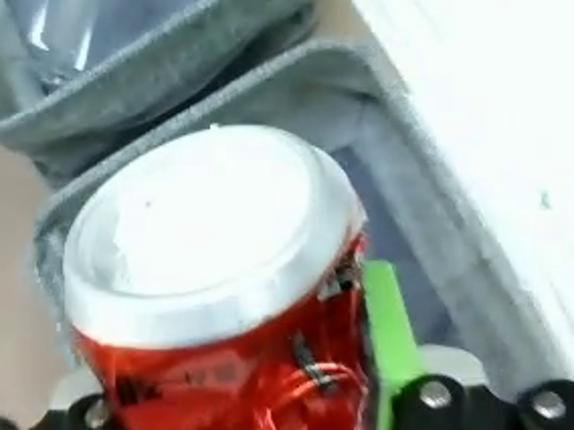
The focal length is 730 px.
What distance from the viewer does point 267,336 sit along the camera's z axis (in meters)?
0.107

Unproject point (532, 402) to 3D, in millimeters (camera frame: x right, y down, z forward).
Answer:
(39, 30, 109)

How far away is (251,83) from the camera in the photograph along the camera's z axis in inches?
15.58

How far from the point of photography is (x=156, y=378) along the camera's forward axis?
10.6cm

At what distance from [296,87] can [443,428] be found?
333 mm

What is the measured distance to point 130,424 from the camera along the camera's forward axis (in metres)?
0.107

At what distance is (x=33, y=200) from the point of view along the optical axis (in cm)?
44.6

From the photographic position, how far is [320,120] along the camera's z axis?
443 mm

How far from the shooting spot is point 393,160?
1.463 feet

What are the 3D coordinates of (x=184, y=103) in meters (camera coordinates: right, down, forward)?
(-0.060, -0.066, 0.432)

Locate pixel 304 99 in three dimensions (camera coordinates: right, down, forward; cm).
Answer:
(1.1, -6.7, 43.0)

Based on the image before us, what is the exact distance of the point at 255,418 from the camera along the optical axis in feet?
0.356

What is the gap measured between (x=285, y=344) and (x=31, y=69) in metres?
0.408

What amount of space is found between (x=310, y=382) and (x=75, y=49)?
1.327ft

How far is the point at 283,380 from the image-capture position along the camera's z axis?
0.109 metres
